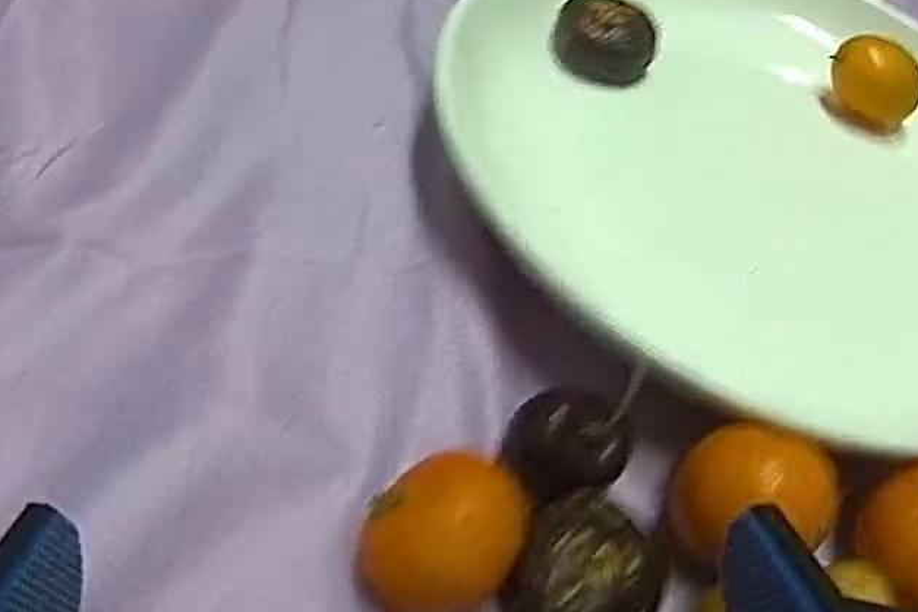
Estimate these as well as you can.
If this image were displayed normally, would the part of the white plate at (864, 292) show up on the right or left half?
Right
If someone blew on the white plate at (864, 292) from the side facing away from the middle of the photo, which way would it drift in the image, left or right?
Left
